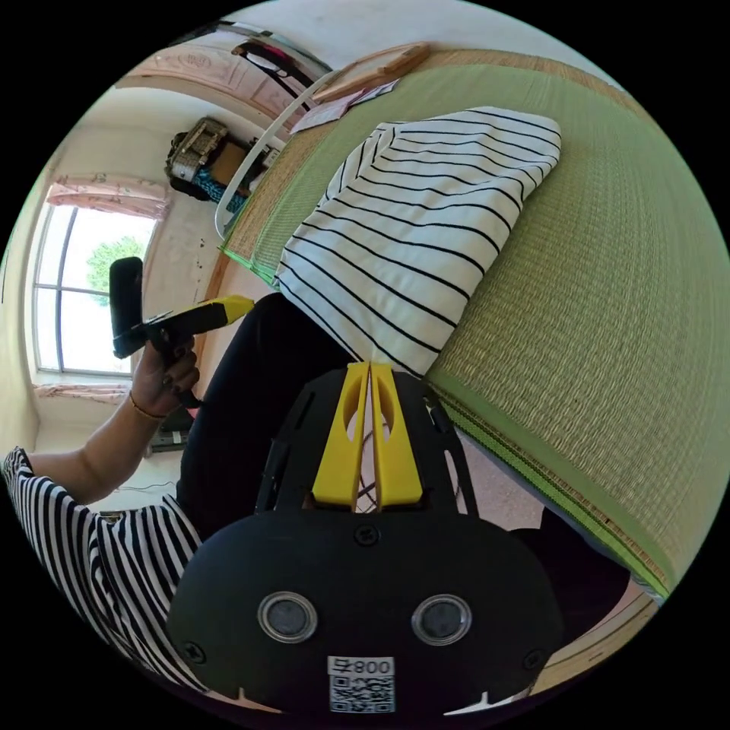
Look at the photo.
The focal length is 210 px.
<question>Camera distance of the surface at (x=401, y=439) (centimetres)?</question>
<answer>7.7 cm</answer>
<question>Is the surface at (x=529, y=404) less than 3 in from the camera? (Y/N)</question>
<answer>N</answer>
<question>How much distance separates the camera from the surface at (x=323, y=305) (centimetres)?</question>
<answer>22.9 cm</answer>
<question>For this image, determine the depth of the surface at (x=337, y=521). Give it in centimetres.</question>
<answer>4.8 cm</answer>
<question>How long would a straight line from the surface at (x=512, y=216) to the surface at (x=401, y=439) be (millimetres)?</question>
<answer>200 mm</answer>
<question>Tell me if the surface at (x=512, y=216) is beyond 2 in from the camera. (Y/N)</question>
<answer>Y</answer>
